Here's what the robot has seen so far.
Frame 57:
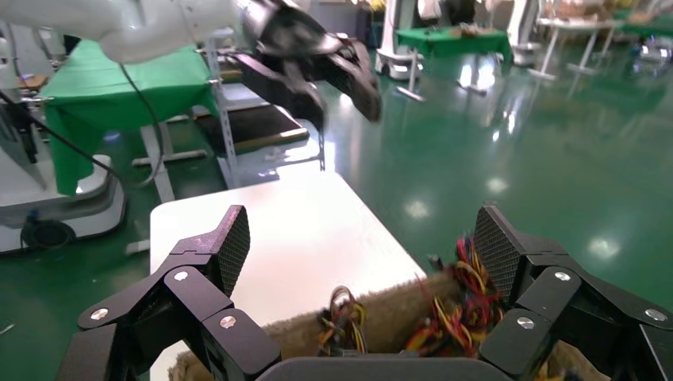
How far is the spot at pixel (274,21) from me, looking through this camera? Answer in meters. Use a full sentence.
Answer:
Relative to the camera, the spot at pixel (274,21) sits at a depth of 0.36 metres.
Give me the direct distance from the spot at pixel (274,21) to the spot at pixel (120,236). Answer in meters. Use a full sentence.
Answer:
From the spot at pixel (274,21) to the spot at pixel (120,236) it is 1.84 metres.
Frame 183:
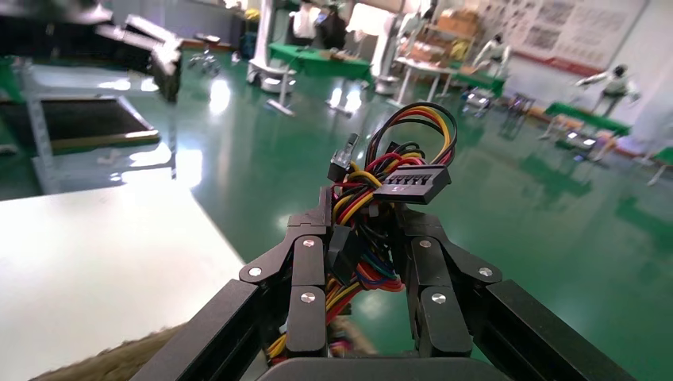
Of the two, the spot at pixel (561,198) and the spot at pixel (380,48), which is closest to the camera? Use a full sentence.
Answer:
Comparing how far the spot at pixel (561,198) and the spot at pixel (380,48) are from the camera, the nearer is the spot at pixel (561,198).
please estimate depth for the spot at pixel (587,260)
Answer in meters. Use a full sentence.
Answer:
Seen from the camera, the spot at pixel (587,260) lies at a depth of 2.67 metres.
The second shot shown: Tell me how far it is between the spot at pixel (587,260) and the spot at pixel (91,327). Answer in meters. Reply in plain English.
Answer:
Straight-line distance, the spot at pixel (587,260) to the spot at pixel (91,327): 3.15 metres.
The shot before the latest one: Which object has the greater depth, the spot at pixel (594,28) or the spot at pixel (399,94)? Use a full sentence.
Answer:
Seen from the camera, of the spot at pixel (594,28) and the spot at pixel (399,94) the further one is the spot at pixel (594,28).
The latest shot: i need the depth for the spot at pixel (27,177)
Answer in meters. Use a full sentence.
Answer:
The photo places the spot at pixel (27,177) at a depth of 1.83 metres.
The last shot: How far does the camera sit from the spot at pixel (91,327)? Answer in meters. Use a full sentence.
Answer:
The distance from the camera to the spot at pixel (91,327) is 0.61 metres.
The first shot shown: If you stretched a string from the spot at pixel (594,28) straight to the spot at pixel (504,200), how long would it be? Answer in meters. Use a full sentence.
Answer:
The distance separating the spot at pixel (594,28) and the spot at pixel (504,200) is roughly 4.38 metres.
